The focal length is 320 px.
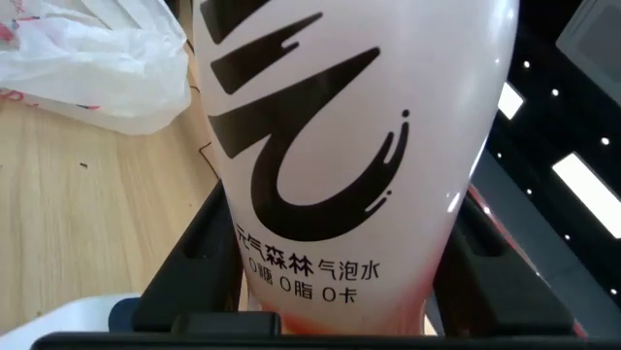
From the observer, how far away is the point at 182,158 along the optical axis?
396 mm

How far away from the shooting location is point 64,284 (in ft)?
0.554

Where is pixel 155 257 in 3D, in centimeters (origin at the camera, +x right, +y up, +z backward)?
(-12.1, -6.5, -24.9)

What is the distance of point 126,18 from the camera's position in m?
0.293

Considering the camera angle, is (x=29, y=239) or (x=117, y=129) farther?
(x=117, y=129)

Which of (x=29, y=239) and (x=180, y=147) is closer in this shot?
(x=29, y=239)

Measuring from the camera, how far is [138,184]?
280 millimetres

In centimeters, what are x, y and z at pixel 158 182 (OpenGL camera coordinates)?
(-15.0, -0.7, -31.3)

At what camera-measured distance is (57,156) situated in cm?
21.3

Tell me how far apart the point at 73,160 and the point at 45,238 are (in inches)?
2.80

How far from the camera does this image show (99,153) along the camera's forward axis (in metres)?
0.254

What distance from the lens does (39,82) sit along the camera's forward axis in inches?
8.27

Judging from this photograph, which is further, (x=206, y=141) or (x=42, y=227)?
(x=206, y=141)

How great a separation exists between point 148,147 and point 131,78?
3.68 inches

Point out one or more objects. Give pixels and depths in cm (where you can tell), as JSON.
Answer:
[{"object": "pale pink bottle", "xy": [350, 146]}, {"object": "bag", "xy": [87, 58], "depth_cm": 21.5}]

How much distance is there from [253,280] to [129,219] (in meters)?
0.200

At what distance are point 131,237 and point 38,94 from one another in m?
0.119

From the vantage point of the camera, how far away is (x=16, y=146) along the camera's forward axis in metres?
0.189
